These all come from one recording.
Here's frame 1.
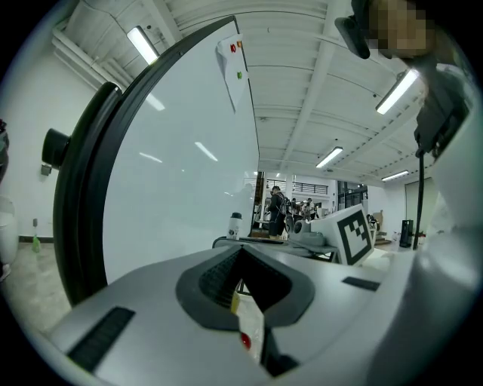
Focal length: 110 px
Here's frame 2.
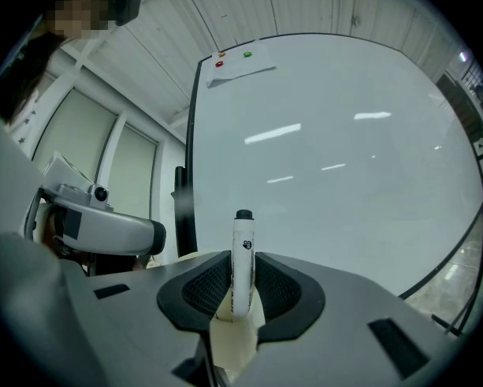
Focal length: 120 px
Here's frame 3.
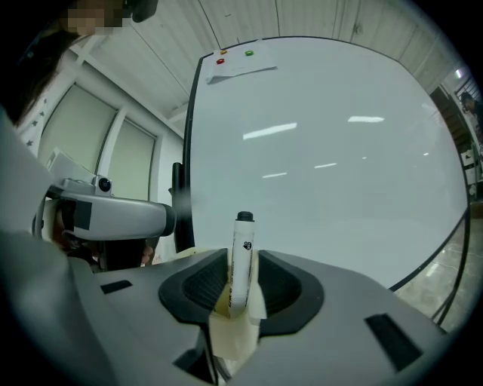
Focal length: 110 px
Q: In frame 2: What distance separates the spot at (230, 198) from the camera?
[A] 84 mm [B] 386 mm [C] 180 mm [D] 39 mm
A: C
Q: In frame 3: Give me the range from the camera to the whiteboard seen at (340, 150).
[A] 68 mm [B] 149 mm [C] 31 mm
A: B
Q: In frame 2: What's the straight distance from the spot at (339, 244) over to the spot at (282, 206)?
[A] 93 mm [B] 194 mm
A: A
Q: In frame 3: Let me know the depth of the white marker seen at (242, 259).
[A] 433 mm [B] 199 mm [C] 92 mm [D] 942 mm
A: C
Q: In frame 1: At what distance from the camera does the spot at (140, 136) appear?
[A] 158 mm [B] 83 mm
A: B
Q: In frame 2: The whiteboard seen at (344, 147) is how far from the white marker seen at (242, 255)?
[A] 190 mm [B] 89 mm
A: A
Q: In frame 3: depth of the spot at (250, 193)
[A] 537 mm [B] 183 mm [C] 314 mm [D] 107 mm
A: B
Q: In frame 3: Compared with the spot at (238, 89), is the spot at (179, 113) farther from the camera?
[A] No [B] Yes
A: B
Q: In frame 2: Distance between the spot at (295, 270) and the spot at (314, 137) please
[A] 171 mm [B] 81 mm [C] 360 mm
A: A
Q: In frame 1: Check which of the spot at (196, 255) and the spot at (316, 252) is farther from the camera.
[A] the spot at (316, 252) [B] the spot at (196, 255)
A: A
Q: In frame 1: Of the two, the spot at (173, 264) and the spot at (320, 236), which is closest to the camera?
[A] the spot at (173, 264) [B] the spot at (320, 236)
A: A
